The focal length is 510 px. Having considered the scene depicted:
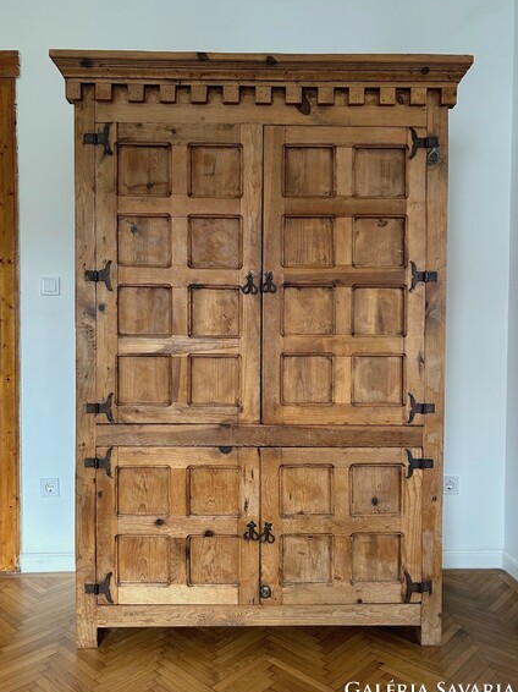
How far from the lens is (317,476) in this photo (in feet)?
6.31

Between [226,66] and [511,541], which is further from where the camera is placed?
[511,541]

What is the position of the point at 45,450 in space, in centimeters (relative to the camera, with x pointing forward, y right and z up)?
(251, -105, -52)

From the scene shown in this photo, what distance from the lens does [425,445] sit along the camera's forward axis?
1919mm

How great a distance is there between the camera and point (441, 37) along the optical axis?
2523mm

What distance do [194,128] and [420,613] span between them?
1995 millimetres

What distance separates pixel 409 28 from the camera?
252 centimetres

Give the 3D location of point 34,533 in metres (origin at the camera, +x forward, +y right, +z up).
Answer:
(2.52, -1.12, -0.93)

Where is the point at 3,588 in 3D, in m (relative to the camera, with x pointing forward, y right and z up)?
(2.37, -1.20, -1.14)

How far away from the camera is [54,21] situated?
2.46 m

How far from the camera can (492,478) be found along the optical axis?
259 cm

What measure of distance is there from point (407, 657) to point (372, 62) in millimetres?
2166

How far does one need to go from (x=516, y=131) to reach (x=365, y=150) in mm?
1102

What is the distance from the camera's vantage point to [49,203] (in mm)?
2497

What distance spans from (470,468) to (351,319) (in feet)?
4.03

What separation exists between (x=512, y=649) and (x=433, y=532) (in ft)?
1.79

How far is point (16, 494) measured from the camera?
250cm

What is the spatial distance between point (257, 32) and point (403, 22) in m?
0.72

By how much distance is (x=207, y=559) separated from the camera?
1911 millimetres

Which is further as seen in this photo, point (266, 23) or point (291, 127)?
point (266, 23)

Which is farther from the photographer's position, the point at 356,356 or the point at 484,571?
the point at 484,571
